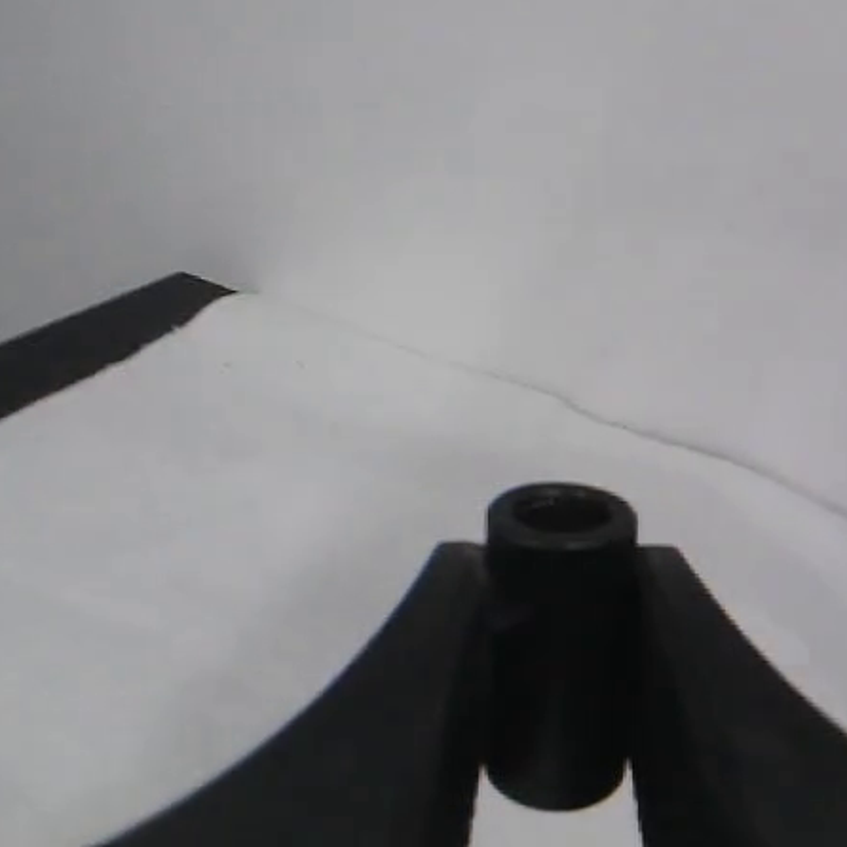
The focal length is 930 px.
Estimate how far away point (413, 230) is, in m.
0.723
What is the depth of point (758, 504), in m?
0.705
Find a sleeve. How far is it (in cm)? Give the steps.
Position in the image: (559, 665)
Edges: (563, 483), (566, 809)
Size in pixels = √((566 - 563)² + (809 - 483)²) = 326 px
Physical size ≈ 3.6 cm
Depth = focal length × physical size / size in pixels = 930 × 3.6 / 326 = 10.3 cm
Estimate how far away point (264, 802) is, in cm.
6.5
